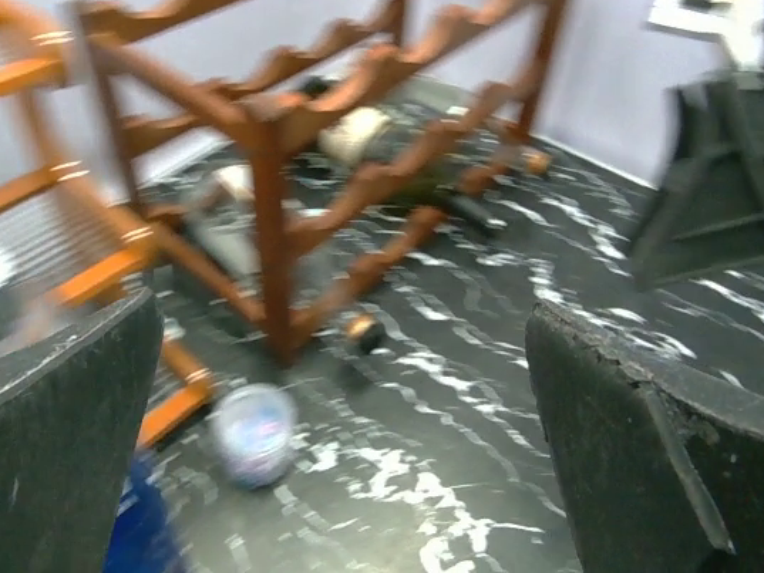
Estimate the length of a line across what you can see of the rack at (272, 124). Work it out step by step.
Actual size ~ 47.2 cm
Edges: (129, 200), (551, 61)
Apparent size = sqrt((551 - 129)**2 + (200 - 61)**2) = 444 px
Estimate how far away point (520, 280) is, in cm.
63.8
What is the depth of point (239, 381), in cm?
54.2
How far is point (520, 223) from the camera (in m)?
0.701
